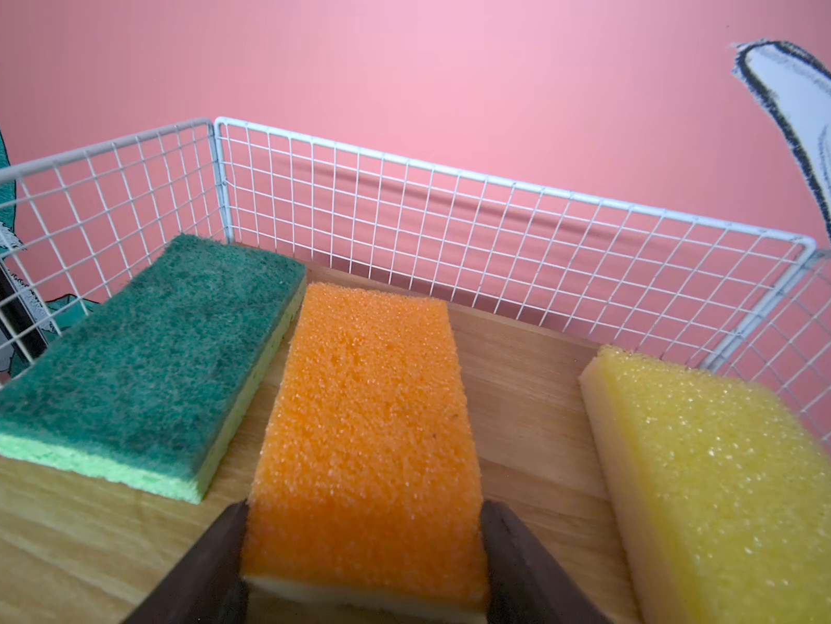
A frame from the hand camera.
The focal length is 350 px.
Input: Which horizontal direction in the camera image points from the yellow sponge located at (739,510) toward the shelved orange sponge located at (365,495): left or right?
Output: Left
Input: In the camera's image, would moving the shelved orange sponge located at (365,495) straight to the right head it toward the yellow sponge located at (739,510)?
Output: Yes
